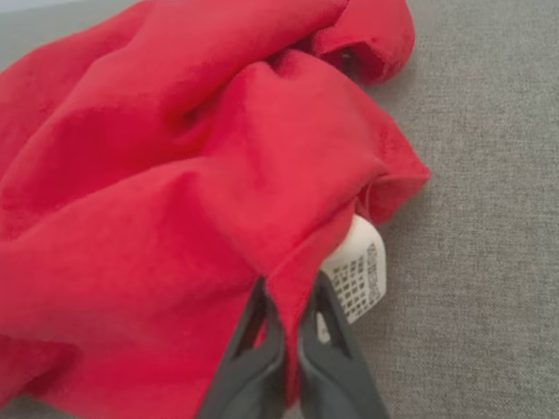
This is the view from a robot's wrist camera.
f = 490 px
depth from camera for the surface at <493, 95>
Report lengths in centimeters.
Approximately 21.3 cm.
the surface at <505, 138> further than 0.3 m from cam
No.
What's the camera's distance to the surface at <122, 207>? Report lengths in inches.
Approximately 5.1 in.
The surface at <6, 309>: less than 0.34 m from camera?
Yes.
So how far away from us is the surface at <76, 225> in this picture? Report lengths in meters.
Approximately 0.132 m.
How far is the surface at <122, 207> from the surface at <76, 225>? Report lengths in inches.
Approximately 0.5 in.
